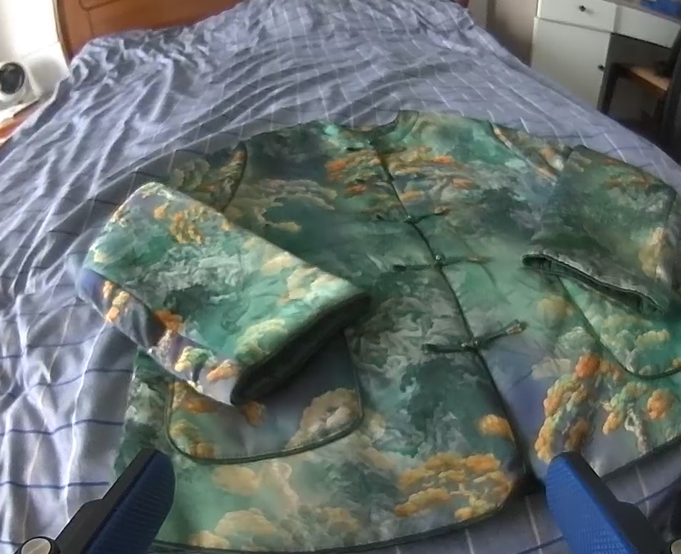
What's the camera's distance to the bed at (1, 296)?
Options: 11.0 in | 47.8 in | 29.3 in | 18.0 in
-> 18.0 in
Can you tell how far the fan at (10, 87) is from the camera?
Options: 262.0 in | 29.4 in | 126.3 in | 60.9 in
-> 60.9 in
What is the direct line distance between the bed at (1, 296) and the fan at (10, 87)?
Options: 149.2 in | 72.3 in
-> 72.3 in
Work out how far point (1, 534) is from the camera's viewpoint.
Options: 41.4 in | 86.9 in | 9.4 in | 19.7 in
-> 9.4 in
How far away from the viewer does point (202, 206) sit?
Options: 9.7 in | 18.1 in
-> 18.1 in
At what distance from the camera does point (169, 21) appear?
Options: 42.0 in | 91.7 in | 135.5 in | 62.0 in
-> 62.0 in
